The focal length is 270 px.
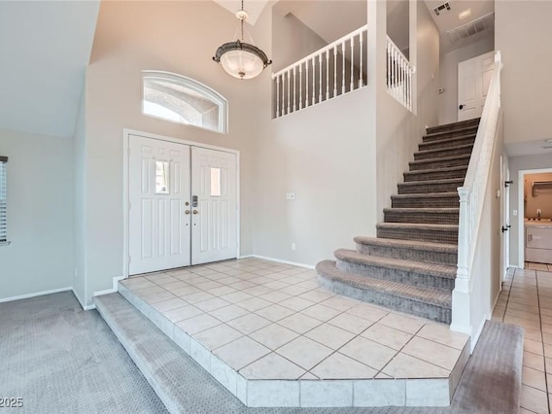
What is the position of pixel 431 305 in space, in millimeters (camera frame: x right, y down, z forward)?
(1344, 848, 2288)

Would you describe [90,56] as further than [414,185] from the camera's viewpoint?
No

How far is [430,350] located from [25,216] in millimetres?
5094

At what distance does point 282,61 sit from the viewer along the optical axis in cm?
533

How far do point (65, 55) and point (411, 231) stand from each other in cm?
460

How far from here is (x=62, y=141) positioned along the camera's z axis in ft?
13.7

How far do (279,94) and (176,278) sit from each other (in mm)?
3773

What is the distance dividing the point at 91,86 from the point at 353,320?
4091 mm

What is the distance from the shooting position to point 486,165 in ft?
8.97

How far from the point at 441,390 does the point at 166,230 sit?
12.4 ft

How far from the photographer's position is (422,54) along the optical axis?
5337 mm

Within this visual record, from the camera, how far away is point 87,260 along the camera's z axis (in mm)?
3399

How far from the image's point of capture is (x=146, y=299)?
115 inches

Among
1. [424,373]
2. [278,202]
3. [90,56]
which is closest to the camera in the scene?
[424,373]

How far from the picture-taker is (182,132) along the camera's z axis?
4338 mm

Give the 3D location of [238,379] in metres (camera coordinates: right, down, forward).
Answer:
(-0.23, 1.07, 1.66)

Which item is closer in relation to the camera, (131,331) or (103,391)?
(103,391)

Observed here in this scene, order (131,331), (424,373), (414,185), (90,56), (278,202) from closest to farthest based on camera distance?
(424,373), (131,331), (90,56), (414,185), (278,202)

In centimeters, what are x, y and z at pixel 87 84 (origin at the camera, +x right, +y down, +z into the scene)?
(-236, -155, 339)

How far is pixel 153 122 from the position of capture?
402 centimetres

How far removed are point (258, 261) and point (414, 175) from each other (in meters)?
2.99

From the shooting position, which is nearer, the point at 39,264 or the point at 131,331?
the point at 131,331

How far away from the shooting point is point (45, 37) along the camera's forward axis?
2.85m
